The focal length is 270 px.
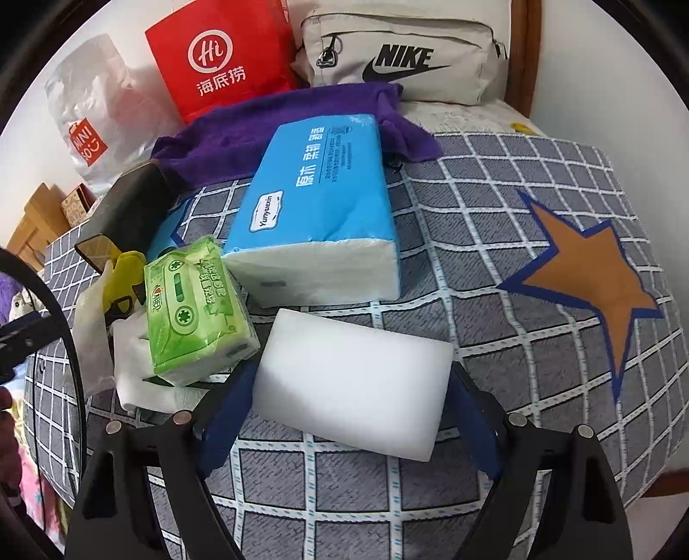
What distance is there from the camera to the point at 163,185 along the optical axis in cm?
23.1

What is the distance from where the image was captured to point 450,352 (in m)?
0.100

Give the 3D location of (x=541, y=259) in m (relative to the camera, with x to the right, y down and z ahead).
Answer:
(0.142, -0.025, 0.158)

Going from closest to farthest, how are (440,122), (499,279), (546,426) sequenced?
1. (546,426)
2. (499,279)
3. (440,122)

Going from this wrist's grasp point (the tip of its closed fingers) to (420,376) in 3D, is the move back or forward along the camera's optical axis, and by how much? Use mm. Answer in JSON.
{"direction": "back", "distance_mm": 33}

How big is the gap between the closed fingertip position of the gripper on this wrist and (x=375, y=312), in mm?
37

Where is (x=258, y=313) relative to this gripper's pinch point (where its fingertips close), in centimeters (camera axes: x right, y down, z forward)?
(-5.9, -2.4, 3.1)

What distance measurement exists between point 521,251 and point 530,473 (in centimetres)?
16.3

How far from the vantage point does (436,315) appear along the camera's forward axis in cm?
14.3

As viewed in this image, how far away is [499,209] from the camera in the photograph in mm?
190

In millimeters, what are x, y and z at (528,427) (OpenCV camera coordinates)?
(56, 42, 62)

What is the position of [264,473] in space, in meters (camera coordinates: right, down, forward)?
(-0.046, 0.096, 0.113)

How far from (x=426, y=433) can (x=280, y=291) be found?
0.105m

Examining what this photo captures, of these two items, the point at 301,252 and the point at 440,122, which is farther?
the point at 440,122

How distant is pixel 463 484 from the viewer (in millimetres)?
92

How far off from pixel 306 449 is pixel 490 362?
10.5 cm

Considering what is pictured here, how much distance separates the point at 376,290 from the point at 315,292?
0.034 metres

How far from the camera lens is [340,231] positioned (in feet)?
0.385

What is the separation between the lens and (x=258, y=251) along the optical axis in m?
0.118

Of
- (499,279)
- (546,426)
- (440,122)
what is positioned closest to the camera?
(546,426)

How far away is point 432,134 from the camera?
24.5 centimetres

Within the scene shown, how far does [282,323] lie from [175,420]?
62mm

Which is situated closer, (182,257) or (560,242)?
(182,257)

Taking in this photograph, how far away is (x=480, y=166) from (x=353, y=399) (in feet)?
0.798

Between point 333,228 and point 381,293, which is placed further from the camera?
point 381,293

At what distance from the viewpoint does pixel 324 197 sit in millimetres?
127

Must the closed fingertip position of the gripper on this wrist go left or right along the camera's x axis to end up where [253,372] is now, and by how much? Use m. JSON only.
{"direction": "left", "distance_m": 0.041}
